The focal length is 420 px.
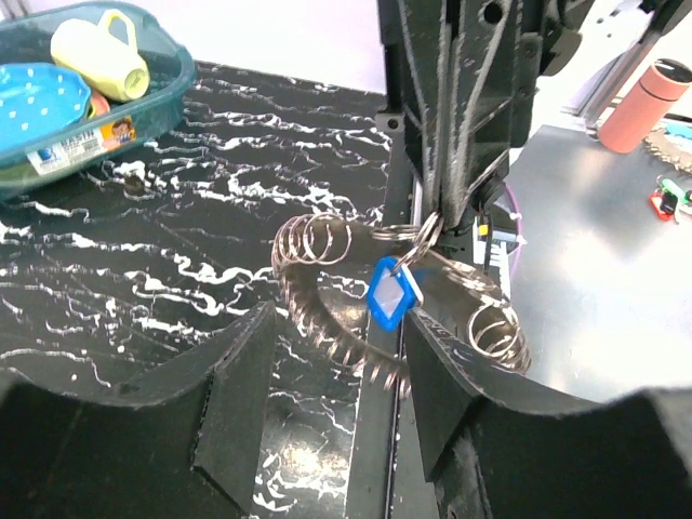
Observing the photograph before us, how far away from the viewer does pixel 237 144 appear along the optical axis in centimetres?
61.5

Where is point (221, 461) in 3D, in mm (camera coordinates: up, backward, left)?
(-41, -86, 26)

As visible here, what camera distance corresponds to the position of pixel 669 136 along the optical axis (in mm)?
736

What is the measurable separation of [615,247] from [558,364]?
22.3cm

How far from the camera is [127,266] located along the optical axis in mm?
491

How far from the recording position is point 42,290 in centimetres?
46.4

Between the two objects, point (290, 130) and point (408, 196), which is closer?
point (408, 196)

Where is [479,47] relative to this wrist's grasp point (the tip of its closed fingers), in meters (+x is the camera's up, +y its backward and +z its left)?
(0.101, -0.008, -0.051)

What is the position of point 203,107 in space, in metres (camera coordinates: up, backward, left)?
(0.240, -0.647, 0.222)

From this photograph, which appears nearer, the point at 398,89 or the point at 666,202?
the point at 398,89

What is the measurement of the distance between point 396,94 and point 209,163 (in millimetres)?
430

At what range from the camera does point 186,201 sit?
550 mm

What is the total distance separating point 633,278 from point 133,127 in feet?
2.290

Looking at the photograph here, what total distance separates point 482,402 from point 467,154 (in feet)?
0.373

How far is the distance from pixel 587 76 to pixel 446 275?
0.392 metres

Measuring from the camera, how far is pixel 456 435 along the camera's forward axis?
7.9 cm

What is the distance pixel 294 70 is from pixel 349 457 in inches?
24.08

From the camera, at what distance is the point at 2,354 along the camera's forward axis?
423 mm

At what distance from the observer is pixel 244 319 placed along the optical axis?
12.6 cm

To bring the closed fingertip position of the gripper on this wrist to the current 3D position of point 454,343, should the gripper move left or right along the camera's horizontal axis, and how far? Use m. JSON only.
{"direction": "right", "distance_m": 0.029}

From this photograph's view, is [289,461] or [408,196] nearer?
[289,461]

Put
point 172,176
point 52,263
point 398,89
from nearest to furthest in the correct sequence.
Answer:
1. point 398,89
2. point 52,263
3. point 172,176

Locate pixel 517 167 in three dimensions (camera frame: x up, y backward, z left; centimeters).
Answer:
(15.1, -65.7, -26.6)

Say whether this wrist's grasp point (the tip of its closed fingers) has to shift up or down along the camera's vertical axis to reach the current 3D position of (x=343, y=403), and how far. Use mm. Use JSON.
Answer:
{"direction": "down", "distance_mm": 126}

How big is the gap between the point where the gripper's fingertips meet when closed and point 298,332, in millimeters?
332

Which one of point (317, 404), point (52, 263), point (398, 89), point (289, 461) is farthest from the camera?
point (52, 263)

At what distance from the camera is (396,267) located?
16.8 centimetres
